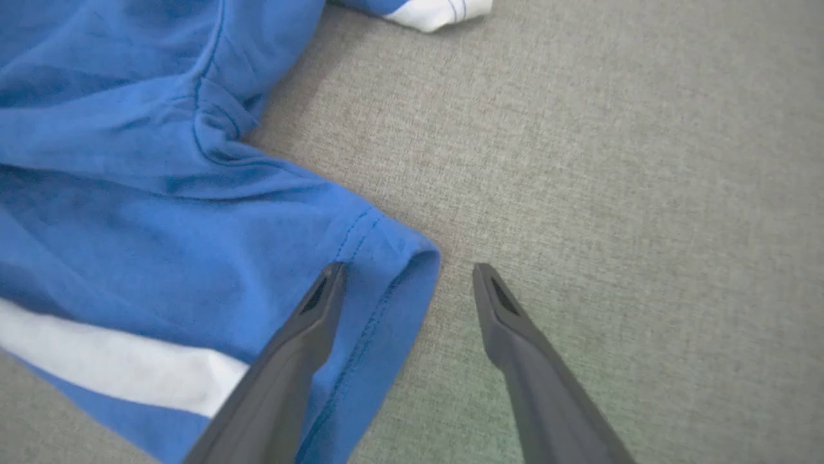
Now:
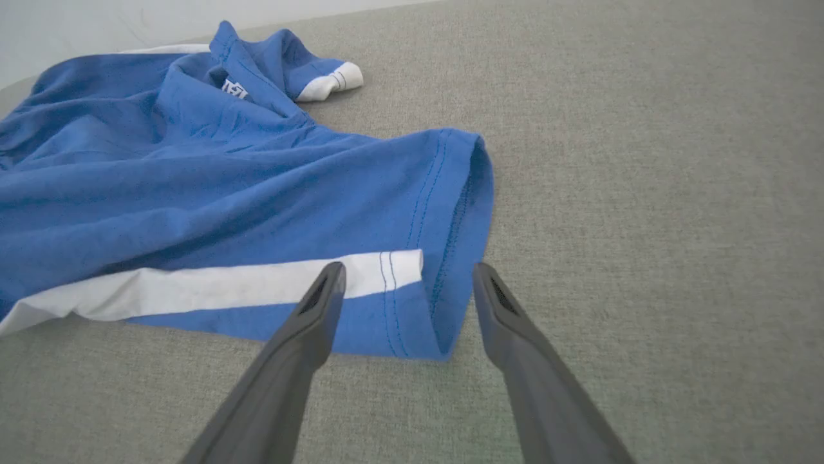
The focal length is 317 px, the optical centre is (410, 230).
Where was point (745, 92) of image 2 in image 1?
out of view
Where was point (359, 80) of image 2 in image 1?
[485, 8]
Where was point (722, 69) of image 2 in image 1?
out of view
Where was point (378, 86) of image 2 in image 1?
[515, 23]
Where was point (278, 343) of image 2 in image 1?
on the gripper
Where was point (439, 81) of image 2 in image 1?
[605, 50]
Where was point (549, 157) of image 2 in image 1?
[729, 240]
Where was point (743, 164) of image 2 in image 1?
out of view
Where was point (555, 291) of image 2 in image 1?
[686, 433]
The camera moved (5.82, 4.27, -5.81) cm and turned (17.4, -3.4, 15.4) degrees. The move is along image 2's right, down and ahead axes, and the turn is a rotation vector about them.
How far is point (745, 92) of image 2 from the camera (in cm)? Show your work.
Match in image 1: out of view, so can't triangulate
Depth by eye ~ 17.6 cm
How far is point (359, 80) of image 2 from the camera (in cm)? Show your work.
Match in image 1: (485, 8)
Lens distortion: small
Corrected for the turn = (485, 8) rotated by (-17.4, 3.4, -15.4) degrees = (451, 115)
Disparity in x = 451 - 359 = 92 px
Pixels from centre = 451 - 410 = 41 px
Depth = (focal length * move right - pixels from centre * move ahead) / disparity = (317 * 5.82 - 41 * (-5.81)) / 92 = (1844.94 - (-238.21)) / 92 = 2083.15 / 92 = 22.6 cm
